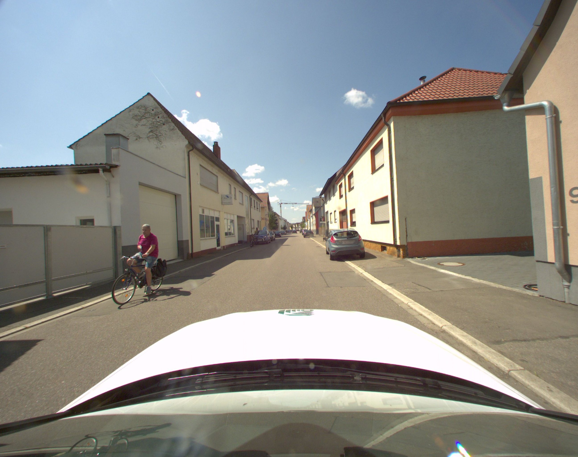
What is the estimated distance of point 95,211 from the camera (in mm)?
8020

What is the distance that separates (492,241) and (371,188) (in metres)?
5.83

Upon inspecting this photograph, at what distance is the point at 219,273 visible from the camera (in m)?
8.08

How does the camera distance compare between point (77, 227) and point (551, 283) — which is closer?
point (551, 283)

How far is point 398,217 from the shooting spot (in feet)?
30.4

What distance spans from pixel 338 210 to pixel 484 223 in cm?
1466

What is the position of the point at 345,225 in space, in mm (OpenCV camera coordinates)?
(5298, -153, 22044)

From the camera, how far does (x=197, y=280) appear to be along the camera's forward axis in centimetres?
704

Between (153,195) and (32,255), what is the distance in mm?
5537

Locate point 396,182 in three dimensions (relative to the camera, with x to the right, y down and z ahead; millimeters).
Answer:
(4424, -1880, 9264)

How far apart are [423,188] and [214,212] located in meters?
14.5

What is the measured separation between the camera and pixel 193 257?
13495mm

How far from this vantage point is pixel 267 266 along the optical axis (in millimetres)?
8956

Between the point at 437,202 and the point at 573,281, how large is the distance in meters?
6.13

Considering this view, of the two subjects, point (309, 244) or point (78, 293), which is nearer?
point (78, 293)

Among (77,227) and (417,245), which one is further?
(417,245)

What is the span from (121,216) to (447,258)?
12.5 m

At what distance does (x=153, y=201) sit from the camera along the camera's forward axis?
10.5m

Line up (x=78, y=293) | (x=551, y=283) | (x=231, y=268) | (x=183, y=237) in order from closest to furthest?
1. (x=551, y=283)
2. (x=78, y=293)
3. (x=231, y=268)
4. (x=183, y=237)

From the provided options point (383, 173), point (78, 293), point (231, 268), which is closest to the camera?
point (78, 293)

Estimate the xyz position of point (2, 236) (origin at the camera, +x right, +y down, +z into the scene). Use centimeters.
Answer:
(-655, 20, 488)

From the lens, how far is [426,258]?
28.7ft

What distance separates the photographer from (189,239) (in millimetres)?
13104
